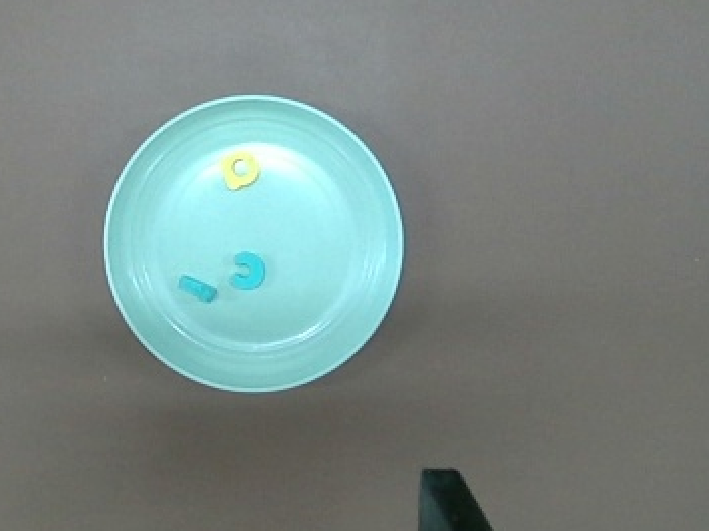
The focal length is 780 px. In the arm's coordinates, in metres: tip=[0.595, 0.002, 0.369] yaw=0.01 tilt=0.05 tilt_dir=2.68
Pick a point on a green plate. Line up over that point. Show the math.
Green plate: at (256, 238)
Spot straight below the gripper: (253, 248)
Gap right in the image: about 0.001 m
Gap up in the image: about 0.007 m
Image right, in the arm's axes = (cos(yaw), sin(yaw)) = (cos(0.01), sin(0.01)) = (1.000, 0.010)
Image up, in the arm's axes = (-sin(yaw), cos(yaw)) = (-0.010, 1.000)
Move = gap right * image right + gap up * image up = 0.001 * (1.000, 0.010) + 0.007 * (-0.010, 1.000) = (0.001, 0.007) m
Target = tip + move = (0.595, 0.002) + (0.001, 0.007) = (0.596, 0.009) m
Length of the move = sqrt(0.001^2 + 0.007^2) = 0.007 m
Lined up before the move (within 0.02 m)? 0.007 < 0.02, so yes
